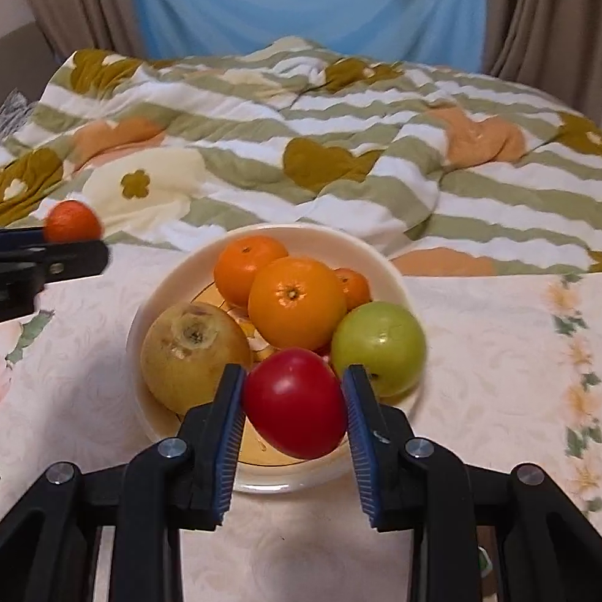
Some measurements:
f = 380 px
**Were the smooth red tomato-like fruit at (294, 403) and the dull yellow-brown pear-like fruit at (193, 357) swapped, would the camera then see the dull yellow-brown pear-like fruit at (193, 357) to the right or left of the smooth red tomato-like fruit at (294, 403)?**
right

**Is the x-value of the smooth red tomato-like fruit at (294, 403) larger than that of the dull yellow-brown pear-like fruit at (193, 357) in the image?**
yes

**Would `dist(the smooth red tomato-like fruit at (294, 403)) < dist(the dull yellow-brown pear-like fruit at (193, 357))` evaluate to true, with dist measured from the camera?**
yes

